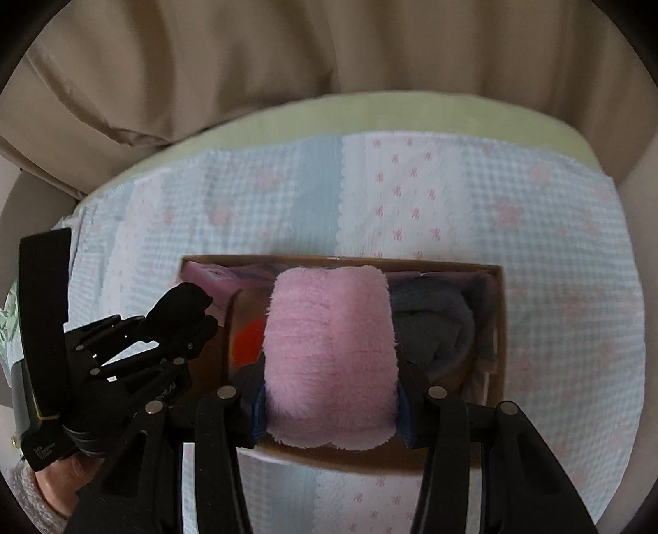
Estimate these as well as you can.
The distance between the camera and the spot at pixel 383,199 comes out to 31.5 centimetres.
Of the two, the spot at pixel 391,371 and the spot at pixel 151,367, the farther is the spot at pixel 151,367.
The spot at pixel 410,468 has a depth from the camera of 14.8 centimetres.
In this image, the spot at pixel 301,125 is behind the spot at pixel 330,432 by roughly 31.6 centimetres.
